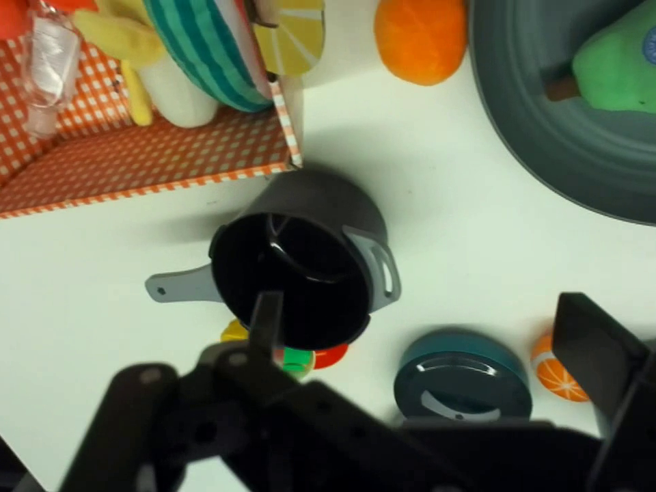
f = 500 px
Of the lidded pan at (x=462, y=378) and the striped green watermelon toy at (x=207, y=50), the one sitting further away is the lidded pan.
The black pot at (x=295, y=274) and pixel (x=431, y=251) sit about 11.3 cm from each other.
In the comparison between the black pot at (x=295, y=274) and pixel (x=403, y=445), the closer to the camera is pixel (x=403, y=445).
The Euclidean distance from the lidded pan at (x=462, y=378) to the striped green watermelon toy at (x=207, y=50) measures 31.3 cm.
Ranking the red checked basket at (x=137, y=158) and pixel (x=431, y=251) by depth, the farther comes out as pixel (x=431, y=251).
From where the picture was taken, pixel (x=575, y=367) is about 14.7 cm away.
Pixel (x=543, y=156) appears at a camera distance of 31.3 cm.
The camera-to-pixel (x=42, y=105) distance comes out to 37.3 cm.
